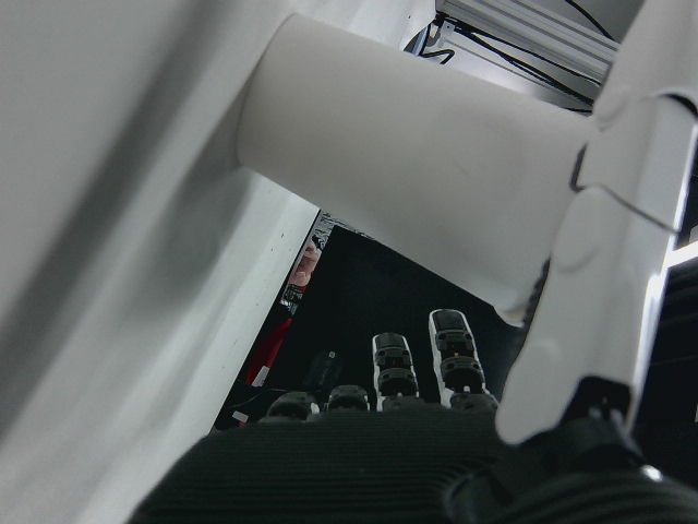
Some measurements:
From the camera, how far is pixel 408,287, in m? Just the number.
0.715
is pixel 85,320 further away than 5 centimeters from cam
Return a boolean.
True
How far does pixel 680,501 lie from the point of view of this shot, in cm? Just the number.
6.4
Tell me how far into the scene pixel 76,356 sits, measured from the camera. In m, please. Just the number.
0.115
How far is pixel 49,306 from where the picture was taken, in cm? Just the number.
9.4
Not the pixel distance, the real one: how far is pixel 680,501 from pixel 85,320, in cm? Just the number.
11.2
